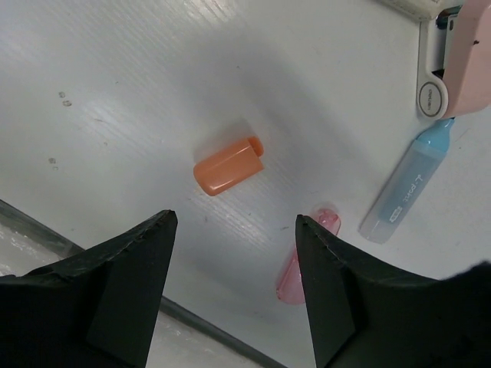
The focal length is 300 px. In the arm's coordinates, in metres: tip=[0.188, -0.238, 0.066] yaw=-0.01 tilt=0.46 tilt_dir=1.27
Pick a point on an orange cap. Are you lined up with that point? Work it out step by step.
Orange cap: pixel (235, 162)
Going straight down, the gripper lands at: (227, 186)
Gap right in the image ≈ 0.005 m
Gap up in the image ≈ 0.015 m
Image right, in the arm's axes = (cos(yaw), sin(yaw)) = (cos(-0.01), sin(-0.01)) = (1.000, -0.010)
Image up, in the arm's axes = (-sin(yaw), cos(yaw)) = (0.010, 1.000)
Move = gap right × image right + gap up × image up = 0.005 × (1.000, -0.010) + 0.015 × (0.010, 1.000) = (0.005, 0.015) m
Goal = tip + move = (0.188, -0.238) + (0.005, 0.015) = (0.193, -0.223) m
Distance to move = √(0.005² + 0.015²) = 0.016 m
Lined up (within 0.02 m)? 0.016 < 0.02, so yes
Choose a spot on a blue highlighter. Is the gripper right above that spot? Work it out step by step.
Blue highlighter: pixel (425, 155)
Going straight down, the gripper lands at: (227, 186)
Gap right in the image ≈ 0.129 m
Gap up in the image ≈ 0.015 m
Image right, in the arm's axes = (cos(yaw), sin(yaw)) = (cos(-0.01), sin(-0.01)) = (1.000, -0.010)
Image up, in the arm's axes = (-sin(yaw), cos(yaw)) = (0.010, 1.000)
Move = gap right × image right + gap up × image up = 0.129 × (1.000, -0.010) + 0.015 × (0.010, 1.000) = (0.129, 0.014) m
Goal = tip + move = (0.188, -0.238) + (0.129, 0.014) = (0.317, -0.224) m
Distance to move = √(0.129² + 0.014²) = 0.130 m
Lined up (within 0.02 m)? 0.130 ≥ 0.02, so no
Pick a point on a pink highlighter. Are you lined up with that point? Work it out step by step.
Pink highlighter: pixel (288, 290)
Going straight down, the gripper lands at: (227, 186)
Gap right in the image ≈ 0.046 m
Gap up in the image ≈ -0.096 m
Image right, in the arm's axes = (cos(yaw), sin(yaw)) = (cos(-0.01), sin(-0.01)) = (1.000, -0.010)
Image up, in the arm's axes = (-sin(yaw), cos(yaw)) = (0.010, 1.000)
Move = gap right × image right + gap up × image up = 0.046 × (1.000, -0.010) + (-0.096) × (0.010, 1.000) = (0.045, -0.096) m
Goal = tip + move = (0.188, -0.238) + (0.045, -0.096) = (0.233, -0.334) m
Distance to move = √(0.045² + (-0.096)²) = 0.106 m
Lined up (within 0.02 m)? 0.106 ≥ 0.02, so no
